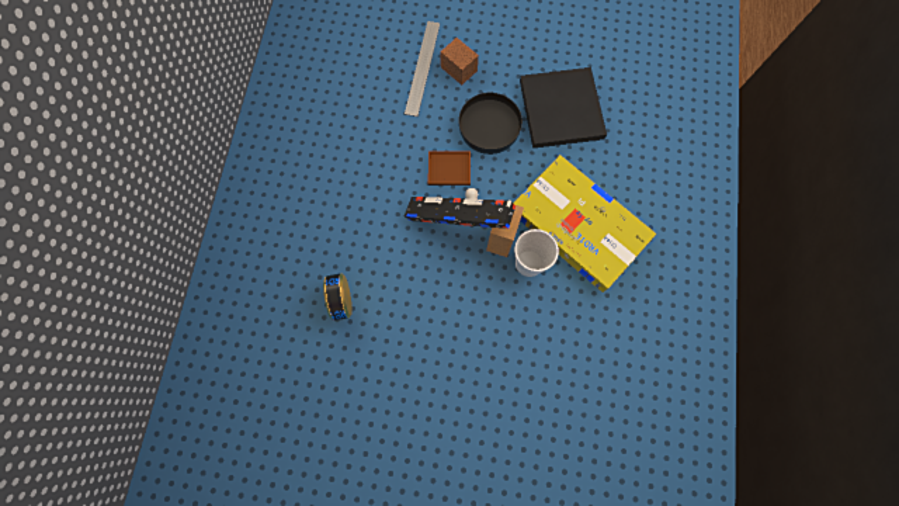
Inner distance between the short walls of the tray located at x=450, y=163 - 3.2 inches
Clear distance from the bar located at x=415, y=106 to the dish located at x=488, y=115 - 3.6 inches
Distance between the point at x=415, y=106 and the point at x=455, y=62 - 4.9 inches
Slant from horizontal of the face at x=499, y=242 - 89 degrees
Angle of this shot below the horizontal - 74 degrees
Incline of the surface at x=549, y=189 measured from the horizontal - 0 degrees
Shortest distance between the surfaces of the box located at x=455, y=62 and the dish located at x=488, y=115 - 2.0 inches
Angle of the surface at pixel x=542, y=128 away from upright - 90 degrees
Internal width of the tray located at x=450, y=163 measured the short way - 2.6 inches
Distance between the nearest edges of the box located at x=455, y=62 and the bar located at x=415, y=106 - 1.0 inches
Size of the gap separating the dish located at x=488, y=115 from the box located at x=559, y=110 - 0.6 inches
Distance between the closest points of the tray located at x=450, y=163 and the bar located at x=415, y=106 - 3.5 inches
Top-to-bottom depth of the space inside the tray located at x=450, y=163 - 0.3 inches
